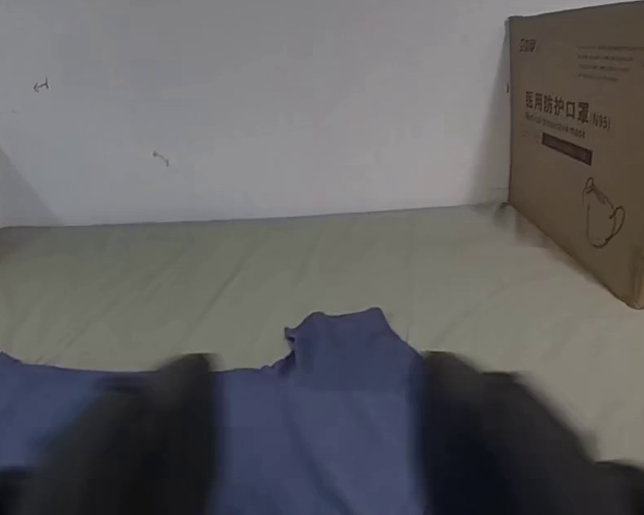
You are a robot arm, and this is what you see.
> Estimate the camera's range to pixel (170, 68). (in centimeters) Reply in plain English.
The range from the camera to pixel (170, 68) is 104 centimeters.
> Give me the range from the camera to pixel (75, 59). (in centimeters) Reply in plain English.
The camera is separated from pixel (75, 59) by 102 centimeters.
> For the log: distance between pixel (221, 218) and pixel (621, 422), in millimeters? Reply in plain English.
The Euclidean distance from pixel (221, 218) to pixel (621, 422) measures 1020 millimeters.
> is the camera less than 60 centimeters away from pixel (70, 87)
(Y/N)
N
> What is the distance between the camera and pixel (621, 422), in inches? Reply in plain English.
Pixel (621, 422) appears at a camera distance of 18 inches.
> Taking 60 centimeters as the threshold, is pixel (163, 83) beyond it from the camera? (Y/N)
Y
